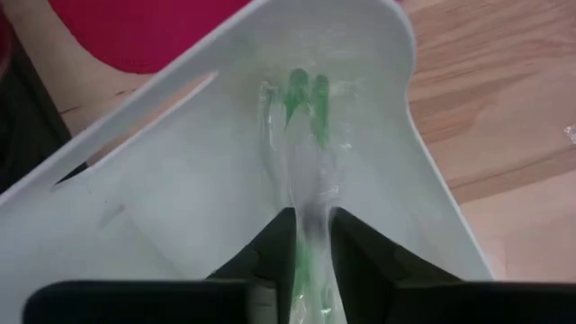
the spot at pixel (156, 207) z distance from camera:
153 mm
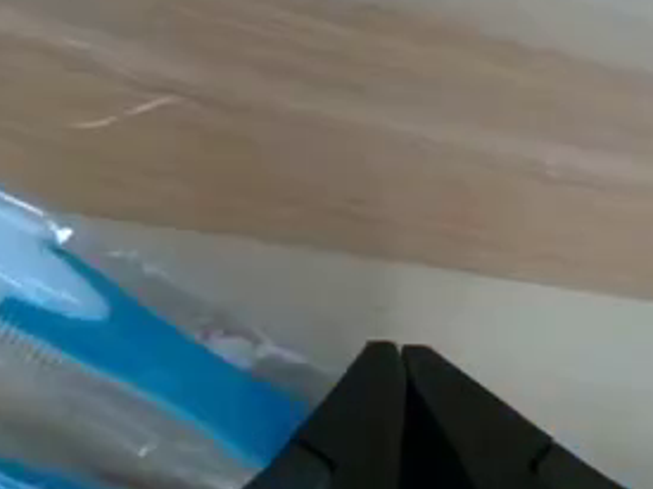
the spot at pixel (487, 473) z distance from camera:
68 mm
